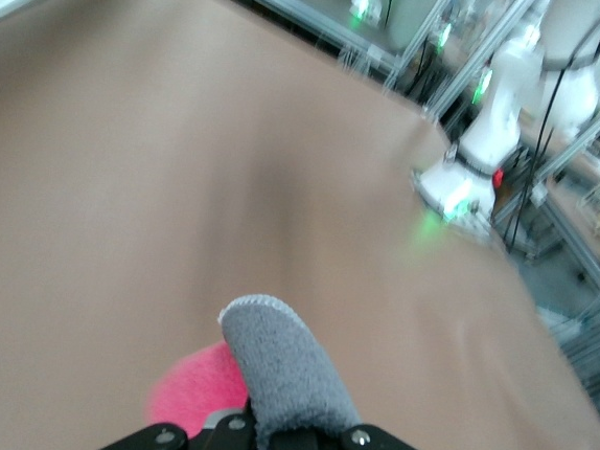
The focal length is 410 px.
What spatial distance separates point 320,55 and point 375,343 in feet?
3.849

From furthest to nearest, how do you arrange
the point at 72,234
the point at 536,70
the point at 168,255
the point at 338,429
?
the point at 536,70 → the point at 168,255 → the point at 72,234 → the point at 338,429

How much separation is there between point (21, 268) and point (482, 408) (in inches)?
25.12

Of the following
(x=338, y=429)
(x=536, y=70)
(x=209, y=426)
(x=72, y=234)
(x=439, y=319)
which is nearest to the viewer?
(x=338, y=429)

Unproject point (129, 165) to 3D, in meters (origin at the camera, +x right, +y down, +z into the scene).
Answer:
(-0.254, -0.087, 0.603)

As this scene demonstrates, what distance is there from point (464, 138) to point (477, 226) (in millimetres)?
223

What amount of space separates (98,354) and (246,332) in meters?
0.335

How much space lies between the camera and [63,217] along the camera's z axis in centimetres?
48.8

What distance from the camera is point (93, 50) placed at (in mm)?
779

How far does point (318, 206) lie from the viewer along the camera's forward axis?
2.521ft

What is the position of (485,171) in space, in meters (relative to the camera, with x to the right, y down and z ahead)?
(0.441, -0.128, 0.965)

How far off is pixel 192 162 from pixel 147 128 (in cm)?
9.9

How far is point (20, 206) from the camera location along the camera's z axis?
46.9 cm

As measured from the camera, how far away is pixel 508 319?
0.812 m

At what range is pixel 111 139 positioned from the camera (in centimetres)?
62.6

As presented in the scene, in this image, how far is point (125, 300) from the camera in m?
0.450

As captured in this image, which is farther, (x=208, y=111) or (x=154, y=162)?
(x=208, y=111)

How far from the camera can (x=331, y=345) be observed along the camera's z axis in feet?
1.792

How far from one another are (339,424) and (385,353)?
0.499 m

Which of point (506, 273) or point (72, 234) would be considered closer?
point (72, 234)

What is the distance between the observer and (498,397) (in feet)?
2.071

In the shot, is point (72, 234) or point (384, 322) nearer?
point (72, 234)

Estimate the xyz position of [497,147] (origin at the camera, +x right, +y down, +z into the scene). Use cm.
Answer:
(44.9, -17.7, 92.6)
